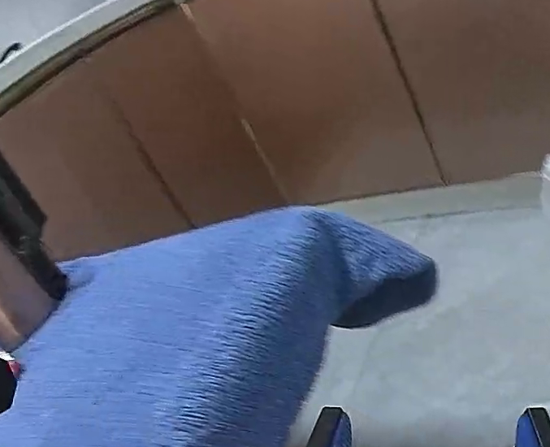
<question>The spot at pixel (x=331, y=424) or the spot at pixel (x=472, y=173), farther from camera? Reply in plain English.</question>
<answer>The spot at pixel (x=472, y=173) is deeper.</answer>
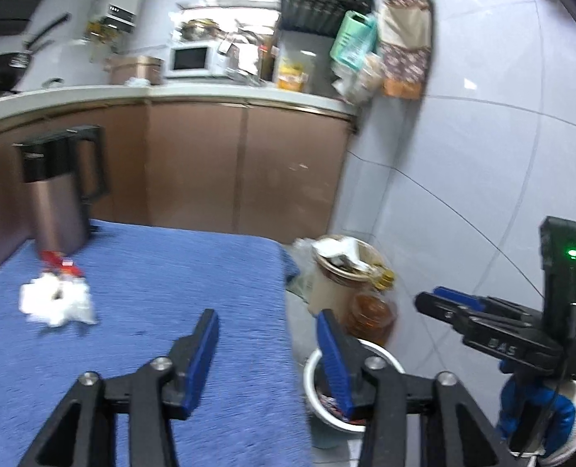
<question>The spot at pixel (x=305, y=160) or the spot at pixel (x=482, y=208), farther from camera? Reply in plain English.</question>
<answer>The spot at pixel (x=305, y=160) is deeper.</answer>
